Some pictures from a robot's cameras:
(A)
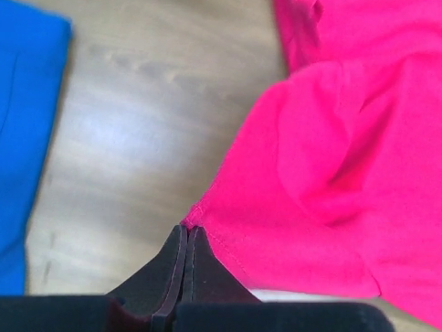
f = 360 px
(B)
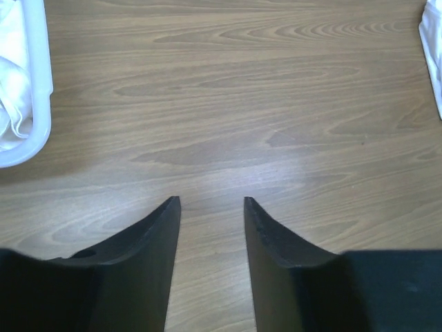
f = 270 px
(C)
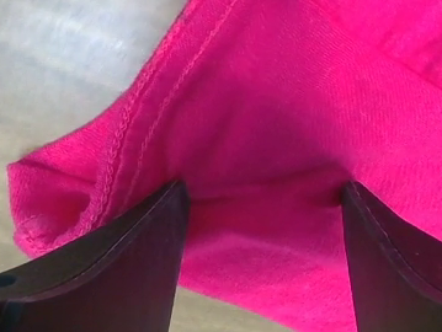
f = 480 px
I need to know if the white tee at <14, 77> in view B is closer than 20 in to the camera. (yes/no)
Yes

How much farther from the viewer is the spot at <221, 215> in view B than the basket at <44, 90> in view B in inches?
5.0 in

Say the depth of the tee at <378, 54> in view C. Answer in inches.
5.0 in

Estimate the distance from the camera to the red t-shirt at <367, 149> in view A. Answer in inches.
14.9 in

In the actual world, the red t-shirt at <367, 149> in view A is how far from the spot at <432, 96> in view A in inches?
4.0 in

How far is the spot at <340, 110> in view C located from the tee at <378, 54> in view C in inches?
0.7 in

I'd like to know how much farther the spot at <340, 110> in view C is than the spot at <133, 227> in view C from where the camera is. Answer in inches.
1.0 in

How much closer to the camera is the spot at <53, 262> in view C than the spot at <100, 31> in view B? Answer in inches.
10.7 in

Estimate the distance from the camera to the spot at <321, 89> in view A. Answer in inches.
13.6 in

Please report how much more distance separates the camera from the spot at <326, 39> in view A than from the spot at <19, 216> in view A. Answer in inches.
2.2 in

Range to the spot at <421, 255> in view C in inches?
3.4 in

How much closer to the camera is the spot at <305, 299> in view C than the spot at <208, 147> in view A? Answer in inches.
7.8 in

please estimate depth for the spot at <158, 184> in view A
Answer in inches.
14.2 in

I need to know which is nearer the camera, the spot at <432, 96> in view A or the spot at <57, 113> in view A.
The spot at <57, 113> in view A

